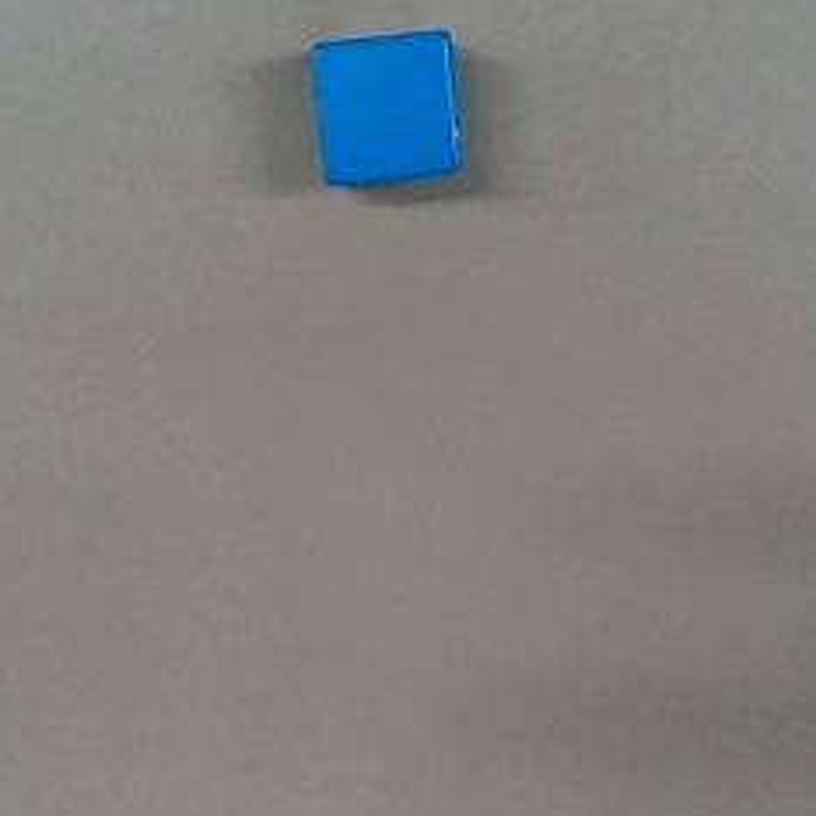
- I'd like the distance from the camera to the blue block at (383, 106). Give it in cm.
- Approximately 48.4 cm
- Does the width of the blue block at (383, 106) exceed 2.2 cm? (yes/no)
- Yes
